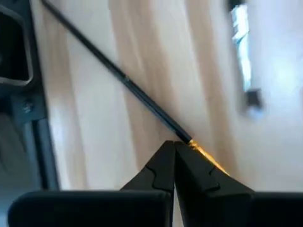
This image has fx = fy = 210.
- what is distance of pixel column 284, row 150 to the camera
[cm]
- 9.7 centimetres
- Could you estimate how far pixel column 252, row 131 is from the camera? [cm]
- 10.0 centimetres
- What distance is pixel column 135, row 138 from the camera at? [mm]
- 118 millimetres
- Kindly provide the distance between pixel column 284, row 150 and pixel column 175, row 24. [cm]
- 8.3 centimetres
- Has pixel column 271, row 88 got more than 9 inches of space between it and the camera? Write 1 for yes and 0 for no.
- 0
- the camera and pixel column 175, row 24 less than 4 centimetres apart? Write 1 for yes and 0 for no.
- 0
